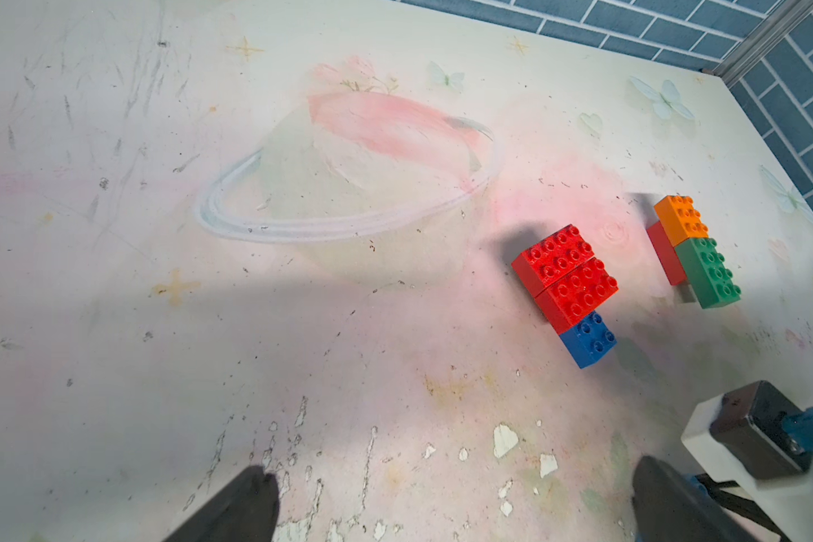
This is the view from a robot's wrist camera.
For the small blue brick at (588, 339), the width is 1.3 inches.
